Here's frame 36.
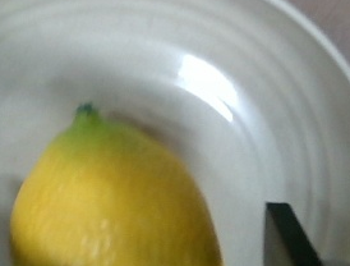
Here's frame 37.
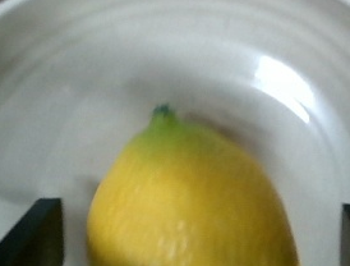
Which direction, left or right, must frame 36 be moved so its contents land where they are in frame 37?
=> Right.
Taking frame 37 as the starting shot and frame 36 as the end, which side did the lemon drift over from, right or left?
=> Right.
